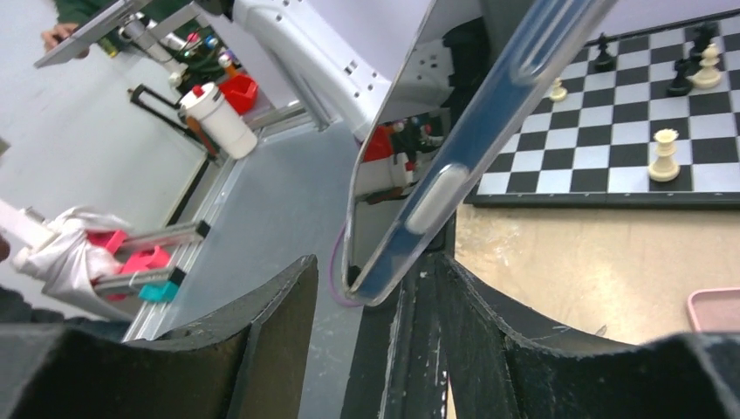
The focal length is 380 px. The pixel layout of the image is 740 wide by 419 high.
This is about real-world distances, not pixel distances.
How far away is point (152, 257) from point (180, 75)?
0.98m

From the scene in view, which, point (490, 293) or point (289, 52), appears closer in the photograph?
point (490, 293)

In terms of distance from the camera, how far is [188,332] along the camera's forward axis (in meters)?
0.07

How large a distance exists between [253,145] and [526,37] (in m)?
0.90

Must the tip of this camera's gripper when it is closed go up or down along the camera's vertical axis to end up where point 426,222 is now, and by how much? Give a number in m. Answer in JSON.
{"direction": "up", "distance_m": 0.024}

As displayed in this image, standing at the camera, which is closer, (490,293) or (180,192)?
(490,293)

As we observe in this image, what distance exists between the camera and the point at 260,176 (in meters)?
0.80

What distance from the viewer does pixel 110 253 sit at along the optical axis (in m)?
0.83

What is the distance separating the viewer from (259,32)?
16.02 inches

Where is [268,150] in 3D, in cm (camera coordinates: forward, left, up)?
(86.8, 24.9, 14.7)

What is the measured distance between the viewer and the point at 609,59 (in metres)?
0.51

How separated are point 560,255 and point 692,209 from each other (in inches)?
4.98

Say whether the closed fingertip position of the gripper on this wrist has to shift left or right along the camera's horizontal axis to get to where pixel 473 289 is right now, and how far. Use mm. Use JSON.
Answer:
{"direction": "right", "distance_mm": 28}

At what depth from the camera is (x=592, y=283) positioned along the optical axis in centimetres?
36.8

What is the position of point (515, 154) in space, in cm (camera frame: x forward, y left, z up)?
(49.3, -18.0, 7.8)

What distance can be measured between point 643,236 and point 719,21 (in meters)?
0.33

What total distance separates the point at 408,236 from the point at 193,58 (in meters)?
1.63

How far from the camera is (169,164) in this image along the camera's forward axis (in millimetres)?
2856

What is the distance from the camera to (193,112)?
79.6 cm

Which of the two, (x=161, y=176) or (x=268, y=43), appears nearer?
(x=268, y=43)

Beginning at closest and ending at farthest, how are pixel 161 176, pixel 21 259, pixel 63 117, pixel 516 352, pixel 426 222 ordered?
pixel 516 352 < pixel 426 222 < pixel 21 259 < pixel 63 117 < pixel 161 176

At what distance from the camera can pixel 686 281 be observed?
332mm

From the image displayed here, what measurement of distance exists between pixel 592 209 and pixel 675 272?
0.335ft

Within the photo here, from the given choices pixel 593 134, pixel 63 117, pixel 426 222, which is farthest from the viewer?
pixel 63 117

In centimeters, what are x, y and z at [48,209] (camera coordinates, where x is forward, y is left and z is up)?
(209.8, 184.4, 3.2)

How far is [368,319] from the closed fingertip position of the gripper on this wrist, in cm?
32.0

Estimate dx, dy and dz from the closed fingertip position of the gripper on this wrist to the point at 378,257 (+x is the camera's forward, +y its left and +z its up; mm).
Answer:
(-52, -2, 15)
